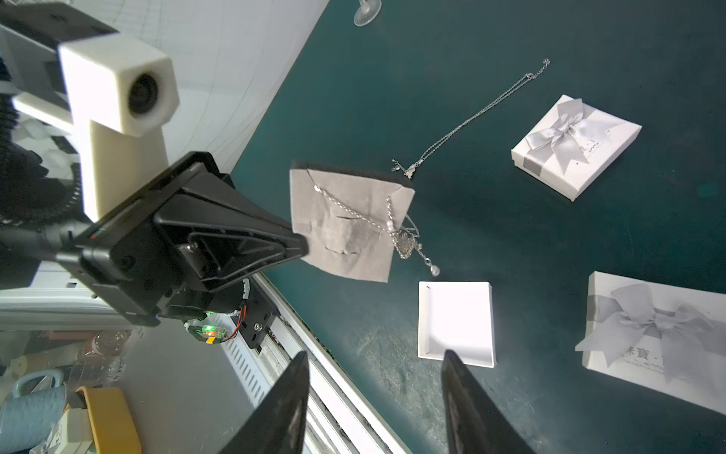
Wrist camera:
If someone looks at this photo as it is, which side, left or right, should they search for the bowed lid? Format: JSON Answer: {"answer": "right"}
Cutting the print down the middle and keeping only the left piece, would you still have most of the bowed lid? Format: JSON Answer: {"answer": "no"}
